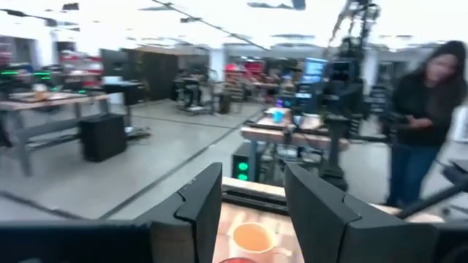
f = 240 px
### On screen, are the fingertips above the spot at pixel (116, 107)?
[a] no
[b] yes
a

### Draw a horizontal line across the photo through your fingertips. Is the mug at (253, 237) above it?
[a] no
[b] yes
a

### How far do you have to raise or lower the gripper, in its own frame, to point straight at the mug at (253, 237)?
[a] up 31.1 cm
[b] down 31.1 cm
b

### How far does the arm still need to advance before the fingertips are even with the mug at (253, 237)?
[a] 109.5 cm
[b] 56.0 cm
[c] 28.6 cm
c

